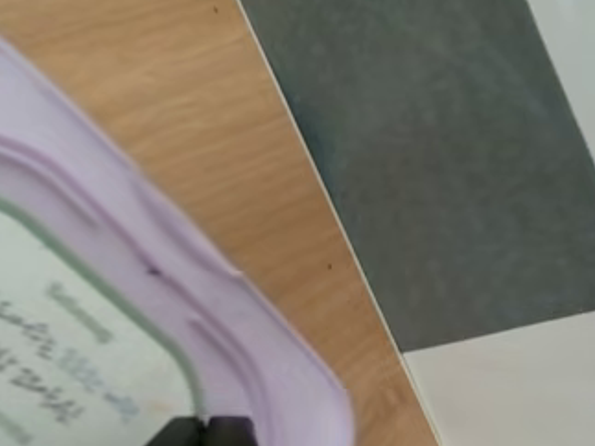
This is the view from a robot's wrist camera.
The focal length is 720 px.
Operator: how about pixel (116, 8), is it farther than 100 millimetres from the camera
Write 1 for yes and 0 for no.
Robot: 1
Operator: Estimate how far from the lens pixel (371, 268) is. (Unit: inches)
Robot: 9.4 inches
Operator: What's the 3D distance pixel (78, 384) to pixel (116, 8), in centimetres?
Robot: 11.3 centimetres
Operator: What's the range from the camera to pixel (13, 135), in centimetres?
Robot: 17.4 centimetres
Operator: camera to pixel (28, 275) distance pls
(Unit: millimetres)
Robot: 167 millimetres
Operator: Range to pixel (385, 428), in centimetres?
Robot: 22.9 centimetres
